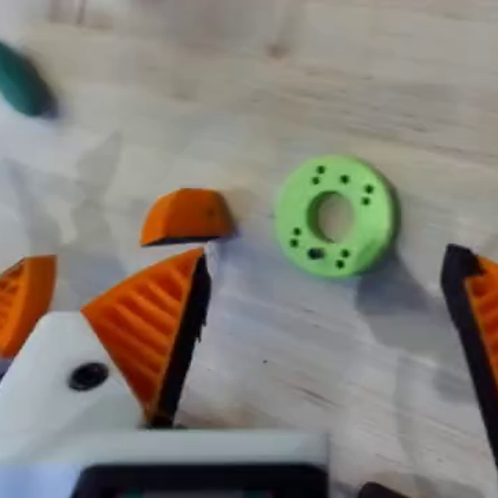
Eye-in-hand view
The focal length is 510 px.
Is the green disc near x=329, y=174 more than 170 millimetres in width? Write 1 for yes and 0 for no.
0
